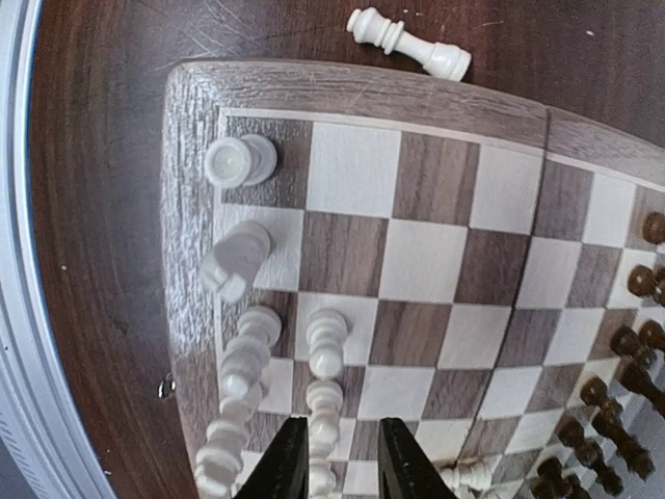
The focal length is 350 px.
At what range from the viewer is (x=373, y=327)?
134mm

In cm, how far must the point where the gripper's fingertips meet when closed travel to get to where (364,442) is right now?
7.1

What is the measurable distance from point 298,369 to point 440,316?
0.200ft

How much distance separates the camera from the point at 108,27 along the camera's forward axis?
119mm

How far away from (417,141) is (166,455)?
0.234 metres

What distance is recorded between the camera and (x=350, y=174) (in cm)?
11.8

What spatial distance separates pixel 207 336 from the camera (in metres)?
0.134

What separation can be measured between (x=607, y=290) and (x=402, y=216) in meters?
0.111

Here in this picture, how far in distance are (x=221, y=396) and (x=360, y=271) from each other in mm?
85

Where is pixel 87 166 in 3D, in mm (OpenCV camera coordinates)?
(-120, -38, 137)

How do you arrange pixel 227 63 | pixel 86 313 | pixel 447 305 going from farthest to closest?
pixel 86 313
pixel 447 305
pixel 227 63

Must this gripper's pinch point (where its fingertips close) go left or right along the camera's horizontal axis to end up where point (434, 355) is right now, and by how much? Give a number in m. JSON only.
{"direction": "right", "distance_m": 0.039}

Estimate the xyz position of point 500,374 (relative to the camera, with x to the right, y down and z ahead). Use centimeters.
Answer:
(7.4, 5.8, 14.2)

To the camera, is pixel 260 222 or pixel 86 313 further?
pixel 86 313

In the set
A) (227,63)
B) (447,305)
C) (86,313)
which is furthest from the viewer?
(86,313)

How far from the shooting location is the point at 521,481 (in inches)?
6.64

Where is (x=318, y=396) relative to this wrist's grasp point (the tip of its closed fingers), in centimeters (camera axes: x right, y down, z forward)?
(-0.9, 0.5, 4.0)

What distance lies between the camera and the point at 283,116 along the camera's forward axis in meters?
0.112

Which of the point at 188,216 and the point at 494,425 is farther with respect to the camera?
the point at 494,425

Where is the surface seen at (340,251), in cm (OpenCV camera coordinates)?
(0.1, 0.1, 12.5)

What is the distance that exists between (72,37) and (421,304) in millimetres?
206

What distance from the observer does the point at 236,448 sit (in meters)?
0.103

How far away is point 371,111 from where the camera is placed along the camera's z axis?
11.2 cm

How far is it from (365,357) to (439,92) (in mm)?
104

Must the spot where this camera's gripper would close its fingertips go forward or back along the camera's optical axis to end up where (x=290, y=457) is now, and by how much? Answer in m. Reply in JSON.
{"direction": "back", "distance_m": 0.020}

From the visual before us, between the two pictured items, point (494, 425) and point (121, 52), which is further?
point (494, 425)

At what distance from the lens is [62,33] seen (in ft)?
0.384
